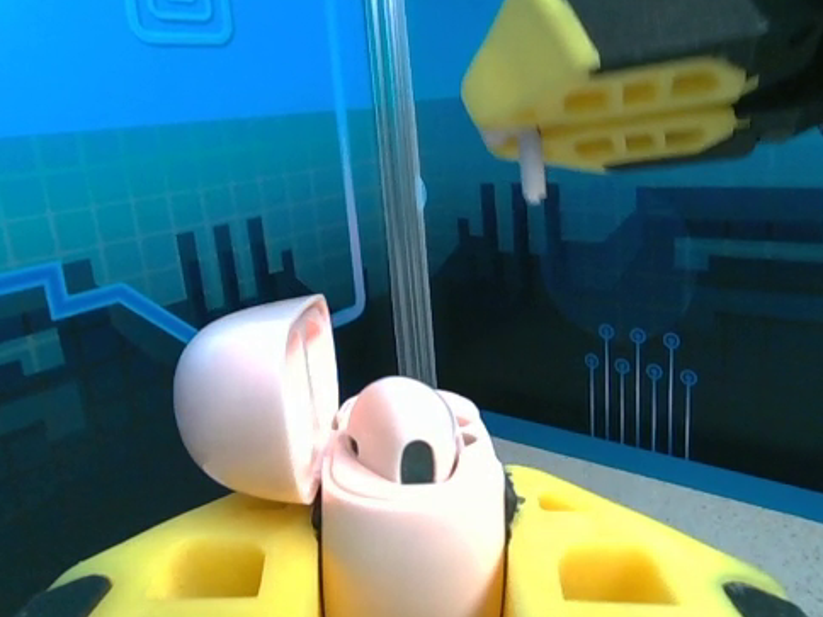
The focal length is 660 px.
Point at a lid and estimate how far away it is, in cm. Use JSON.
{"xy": [255, 376], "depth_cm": 7.0}
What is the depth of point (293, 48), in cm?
75.0
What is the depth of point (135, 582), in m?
0.06
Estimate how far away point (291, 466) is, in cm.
6.7
